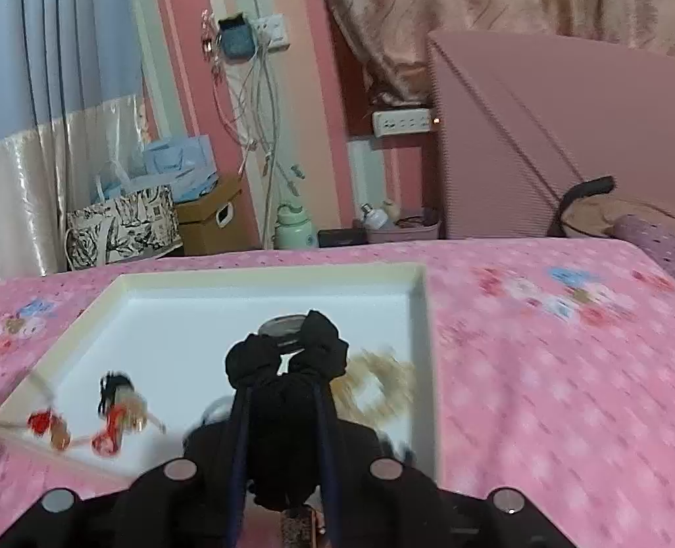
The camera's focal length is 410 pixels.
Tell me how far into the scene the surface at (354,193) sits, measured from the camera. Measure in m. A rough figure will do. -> 1.10 m
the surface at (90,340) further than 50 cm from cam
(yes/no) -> No
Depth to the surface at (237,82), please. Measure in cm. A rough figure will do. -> 97 cm
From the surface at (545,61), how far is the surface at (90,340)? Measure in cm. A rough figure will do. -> 107 cm
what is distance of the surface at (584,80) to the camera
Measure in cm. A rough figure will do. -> 80 cm
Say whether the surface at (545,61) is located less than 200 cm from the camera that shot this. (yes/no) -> Yes
